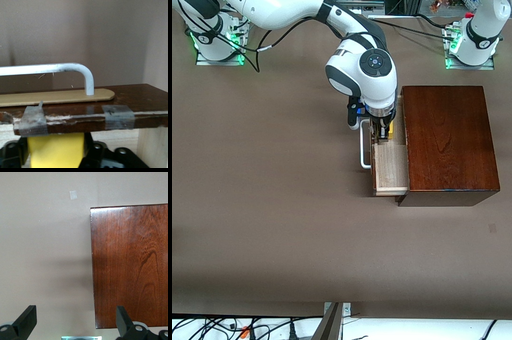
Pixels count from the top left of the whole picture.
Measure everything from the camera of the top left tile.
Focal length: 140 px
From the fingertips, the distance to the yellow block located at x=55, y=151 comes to 4.0 cm.
